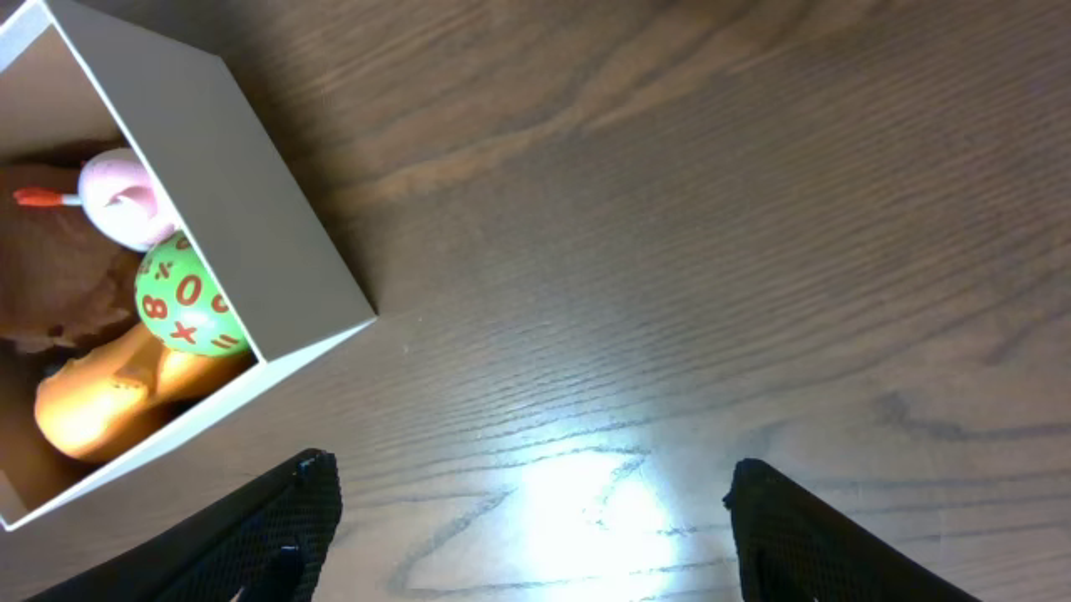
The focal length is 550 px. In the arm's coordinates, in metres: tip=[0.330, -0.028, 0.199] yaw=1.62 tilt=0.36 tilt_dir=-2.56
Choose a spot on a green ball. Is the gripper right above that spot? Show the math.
Green ball: pixel (188, 316)
Going straight down, the gripper lands at: (604, 316)
Gap right in the picture ≈ -0.178 m
Gap up in the picture ≈ 0.009 m
Picture right, in the arm's axes = (cos(yaw), sin(yaw)) = (cos(1.62), sin(1.62)) = (-0.049, 0.999)
Picture up, in the arm's axes = (-sin(yaw), cos(yaw)) = (-0.999, -0.049)
Move = gap right * picture right + gap up * picture up = -0.178 * (-0.049, 0.999) + 0.009 * (-0.999, -0.049) = (0.000, -0.178) m
New position = tip + move = (0.330, -0.028) + (0.000, -0.178) = (0.330, -0.206) m
Length of the move = sqrt(0.000^2 + (-0.178)^2) = 0.178 m
Lined up (within 0.02 m)? 0.178 >= 0.02, so no
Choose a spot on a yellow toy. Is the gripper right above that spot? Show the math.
Yellow toy: pixel (131, 377)
Going straight down, the gripper lands at: (604, 316)
Gap right in the picture ≈ -0.246 m
Gap up in the picture ≈ -0.031 m
Picture right, in the arm's axes = (cos(yaw), sin(yaw)) = (cos(1.62), sin(1.62)) = (-0.049, 0.999)
Picture up, in the arm's axes = (-sin(yaw), cos(yaw)) = (-0.999, -0.049)
Move = gap right * picture right + gap up * picture up = -0.246 * (-0.049, 0.999) + (-0.031) * (-0.999, -0.049) = (0.043, -0.244) m
New position = tip + move = (0.330, -0.028) + (0.043, -0.244) = (0.373, -0.272) m
Length of the move = sqrt(0.043^2 + (-0.244)^2) = 0.248 m
Lined up (within 0.02 m)? 0.248 >= 0.02, so no
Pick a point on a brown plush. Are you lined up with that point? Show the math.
Brown plush: pixel (69, 270)
Going straight down, the gripper lands at: (604, 316)
Gap right in the picture ≈ -0.286 m
Gap up in the picture ≈ 0.025 m
Picture right, in the arm's axes = (cos(yaw), sin(yaw)) = (cos(1.62), sin(1.62)) = (-0.049, 0.999)
Picture up, in the arm's axes = (-sin(yaw), cos(yaw)) = (-0.999, -0.049)
Move = gap right * picture right + gap up * picture up = -0.286 * (-0.049, 0.999) + 0.025 * (-0.999, -0.049) = (-0.011, -0.287) m
New position = tip + move = (0.330, -0.028) + (-0.011, -0.287) = (0.319, -0.315) m
Length of the move = sqrt((-0.011)^2 + (-0.287)^2) = 0.287 m
Lined up (within 0.02 m)? 0.287 >= 0.02, so no
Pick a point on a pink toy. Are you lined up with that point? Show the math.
Pink toy: pixel (128, 208)
Going straight down, the gripper lands at: (604, 316)
Gap right in the picture ≈ -0.248 m
Gap up in the picture ≈ 0.058 m
Picture right, in the arm's axes = (cos(yaw), sin(yaw)) = (cos(1.62), sin(1.62)) = (-0.049, 0.999)
Picture up, in the arm's axes = (-sin(yaw), cos(yaw)) = (-0.999, -0.049)
Move = gap right * picture right + gap up * picture up = -0.248 * (-0.049, 0.999) + 0.058 * (-0.999, -0.049) = (-0.046, -0.251) m
New position = tip + move = (0.330, -0.028) + (-0.046, -0.251) = (0.284, -0.279) m
Length of the move = sqrt((-0.046)^2 + (-0.251)^2) = 0.255 m
Lined up (within 0.02 m)? 0.255 >= 0.02, so no
